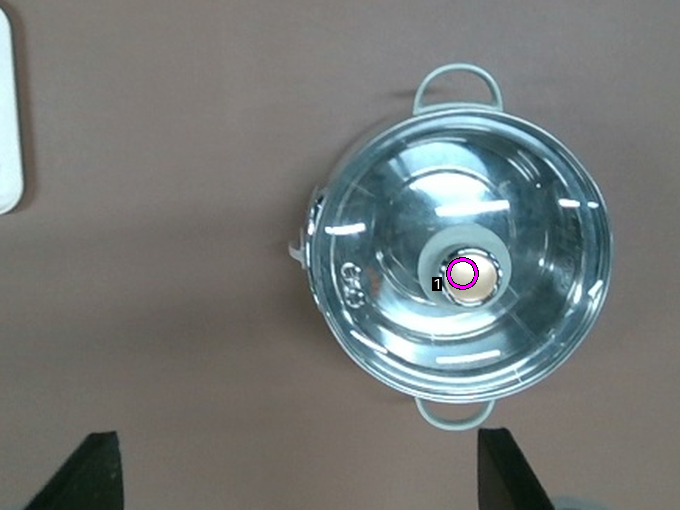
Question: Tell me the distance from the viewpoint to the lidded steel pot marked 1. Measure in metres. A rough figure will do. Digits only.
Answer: 0.44

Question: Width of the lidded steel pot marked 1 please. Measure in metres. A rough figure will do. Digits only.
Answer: 0.24

